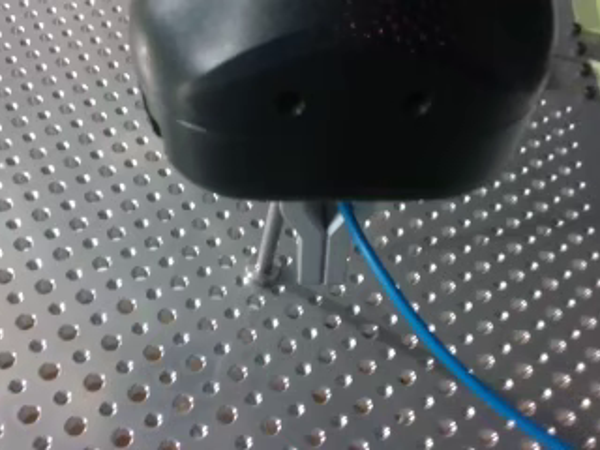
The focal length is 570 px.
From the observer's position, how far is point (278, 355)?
0.894ft

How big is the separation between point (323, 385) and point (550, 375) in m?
0.119

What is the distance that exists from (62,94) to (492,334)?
0.290m

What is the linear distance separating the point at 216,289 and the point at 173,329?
3.1 centimetres

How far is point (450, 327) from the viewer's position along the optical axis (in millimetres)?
301

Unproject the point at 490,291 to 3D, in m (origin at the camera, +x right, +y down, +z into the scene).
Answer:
(0.106, 0.037, 0.320)

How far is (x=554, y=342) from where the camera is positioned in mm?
307

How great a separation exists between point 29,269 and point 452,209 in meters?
0.242

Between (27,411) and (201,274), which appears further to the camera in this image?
(201,274)

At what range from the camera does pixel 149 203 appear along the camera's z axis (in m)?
0.314

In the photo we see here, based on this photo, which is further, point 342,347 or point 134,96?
point 134,96

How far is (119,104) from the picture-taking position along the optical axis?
1.172ft

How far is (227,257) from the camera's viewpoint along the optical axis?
0.994 ft

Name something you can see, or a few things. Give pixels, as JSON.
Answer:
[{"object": "blue cable", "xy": [400, 310]}, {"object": "black housing", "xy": [344, 92]}]

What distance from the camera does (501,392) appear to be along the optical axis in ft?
0.926

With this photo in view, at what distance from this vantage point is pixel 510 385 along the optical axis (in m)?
0.286

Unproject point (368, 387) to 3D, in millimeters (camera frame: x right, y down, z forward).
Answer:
(33, 77, 271)
